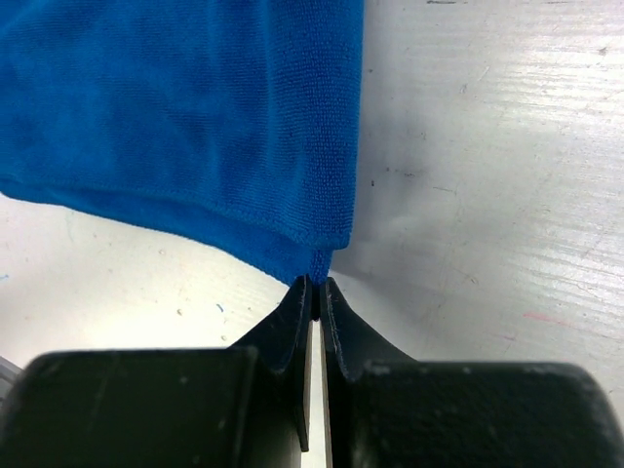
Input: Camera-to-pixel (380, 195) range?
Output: 15 cm
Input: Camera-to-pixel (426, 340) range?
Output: 16 cm
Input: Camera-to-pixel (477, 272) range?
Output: 14 cm
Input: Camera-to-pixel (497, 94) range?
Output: 13 cm
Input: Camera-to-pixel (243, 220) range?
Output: 17 cm
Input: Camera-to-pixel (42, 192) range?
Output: 23 cm
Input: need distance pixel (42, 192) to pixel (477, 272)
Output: 25 cm
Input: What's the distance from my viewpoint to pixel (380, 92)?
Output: 14 cm
